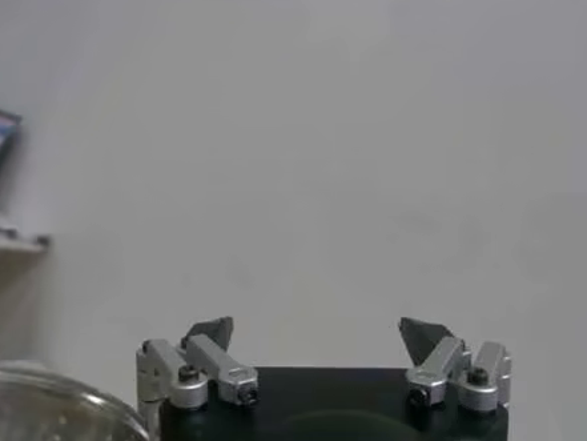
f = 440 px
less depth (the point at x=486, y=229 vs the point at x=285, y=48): The point at x=486, y=229
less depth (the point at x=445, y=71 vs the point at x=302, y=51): The point at x=445, y=71
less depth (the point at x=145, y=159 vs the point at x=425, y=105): The point at x=425, y=105
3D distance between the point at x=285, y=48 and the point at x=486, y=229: 15 inches
